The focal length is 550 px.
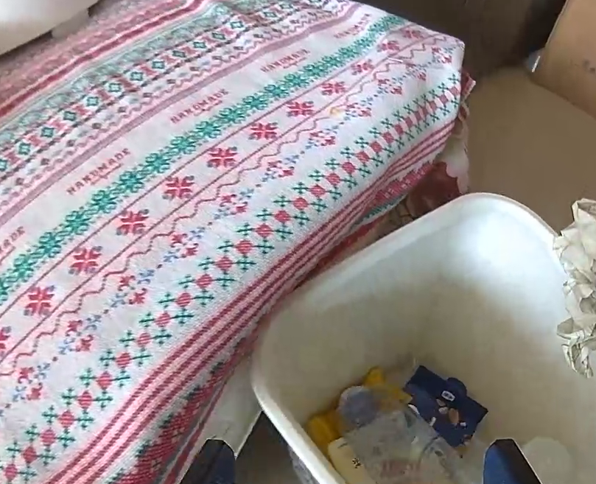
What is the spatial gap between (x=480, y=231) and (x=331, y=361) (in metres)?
0.144

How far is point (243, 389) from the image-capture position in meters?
0.224

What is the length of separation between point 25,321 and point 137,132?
0.125 metres

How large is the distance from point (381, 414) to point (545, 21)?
1.034 m

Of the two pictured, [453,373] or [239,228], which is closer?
[239,228]

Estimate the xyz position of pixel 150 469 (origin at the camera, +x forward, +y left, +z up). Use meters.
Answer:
(0.151, 0.059, -0.082)

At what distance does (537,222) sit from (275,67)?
208 mm

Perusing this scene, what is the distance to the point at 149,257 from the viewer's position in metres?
0.198

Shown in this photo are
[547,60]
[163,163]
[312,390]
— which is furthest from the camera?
[547,60]

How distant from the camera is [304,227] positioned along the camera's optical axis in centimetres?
20.4

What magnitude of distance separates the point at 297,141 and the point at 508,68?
3.188ft

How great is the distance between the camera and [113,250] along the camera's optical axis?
0.660 ft

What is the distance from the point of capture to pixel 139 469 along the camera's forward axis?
0.478 ft

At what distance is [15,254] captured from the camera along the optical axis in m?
0.202

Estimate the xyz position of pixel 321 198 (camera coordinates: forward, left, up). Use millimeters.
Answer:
(212, -11, 20)

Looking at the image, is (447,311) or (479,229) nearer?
(479,229)

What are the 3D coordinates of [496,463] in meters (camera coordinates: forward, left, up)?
(0.080, -0.041, -0.045)

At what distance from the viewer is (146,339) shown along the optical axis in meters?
0.171

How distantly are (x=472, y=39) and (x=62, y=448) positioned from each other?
0.840 metres

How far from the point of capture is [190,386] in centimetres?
16.5

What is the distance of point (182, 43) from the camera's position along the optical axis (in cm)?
31.9

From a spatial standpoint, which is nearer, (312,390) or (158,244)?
(158,244)

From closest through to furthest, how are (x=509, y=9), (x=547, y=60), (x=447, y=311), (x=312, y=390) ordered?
(x=312, y=390) → (x=447, y=311) → (x=509, y=9) → (x=547, y=60)
